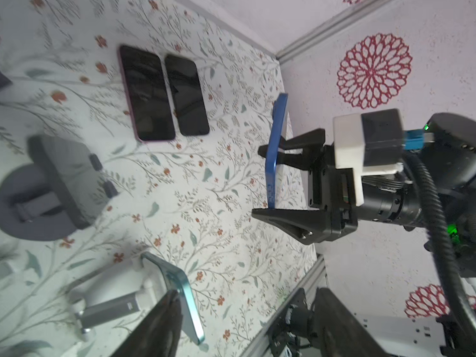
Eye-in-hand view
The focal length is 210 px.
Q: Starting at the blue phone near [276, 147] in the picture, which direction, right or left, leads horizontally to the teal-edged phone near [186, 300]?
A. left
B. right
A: A. left
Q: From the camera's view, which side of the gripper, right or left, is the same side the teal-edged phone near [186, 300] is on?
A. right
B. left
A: B. left
